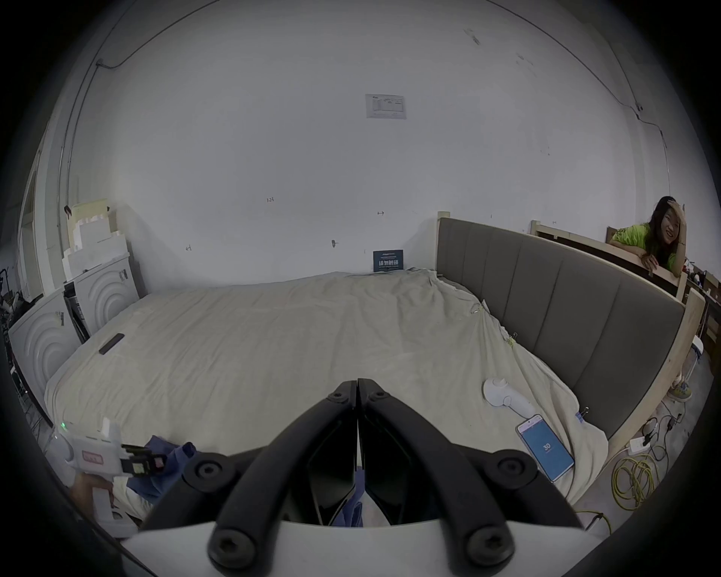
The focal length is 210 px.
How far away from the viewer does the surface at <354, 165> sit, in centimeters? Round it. 104 cm
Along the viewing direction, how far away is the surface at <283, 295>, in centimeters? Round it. 95 cm
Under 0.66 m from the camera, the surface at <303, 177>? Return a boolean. false
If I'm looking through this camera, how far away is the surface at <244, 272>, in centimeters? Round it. 120 cm
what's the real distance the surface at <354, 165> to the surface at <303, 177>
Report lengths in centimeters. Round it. 28 cm
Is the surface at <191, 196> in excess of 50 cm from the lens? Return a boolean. true
